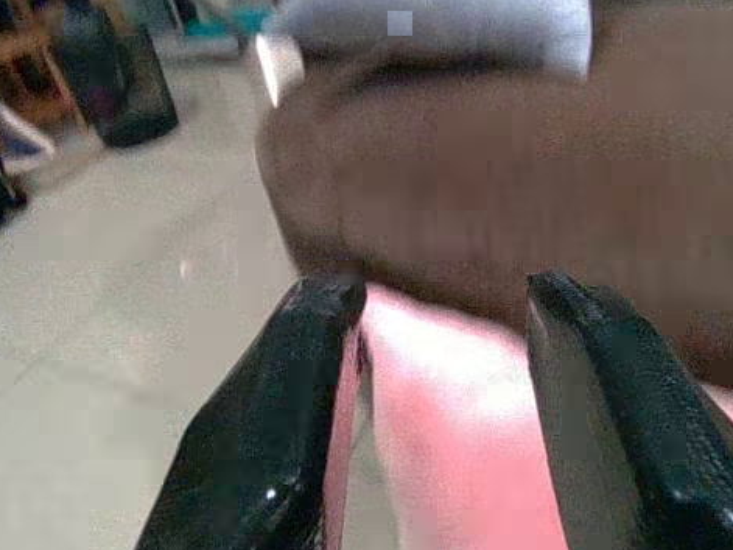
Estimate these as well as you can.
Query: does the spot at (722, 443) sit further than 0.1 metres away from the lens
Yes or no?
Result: no
